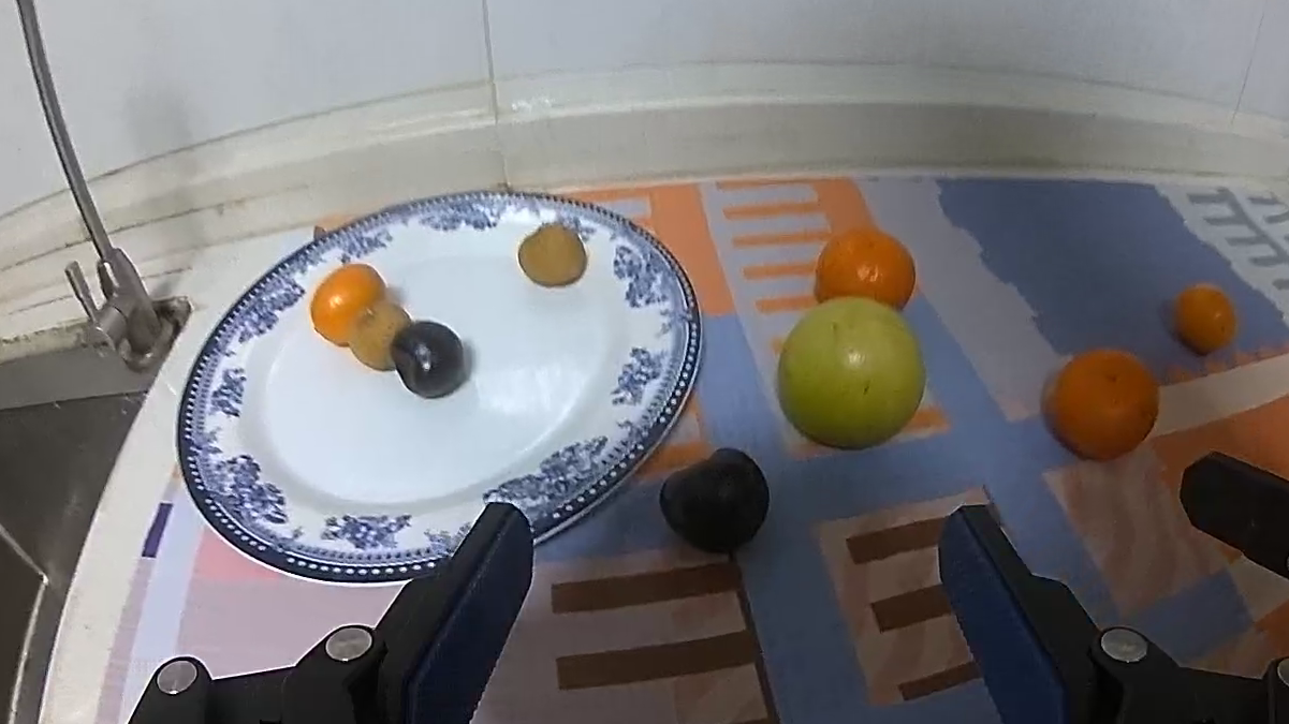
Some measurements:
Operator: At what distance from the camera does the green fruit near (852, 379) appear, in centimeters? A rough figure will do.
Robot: That's 20 centimeters.
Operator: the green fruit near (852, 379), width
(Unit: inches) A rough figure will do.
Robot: I'd say 2 inches.
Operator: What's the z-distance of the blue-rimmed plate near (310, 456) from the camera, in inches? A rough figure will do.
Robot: The blue-rimmed plate near (310, 456) sits about 8 inches away.
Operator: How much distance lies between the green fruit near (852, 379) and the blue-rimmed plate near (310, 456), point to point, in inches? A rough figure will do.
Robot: Approximately 7 inches.
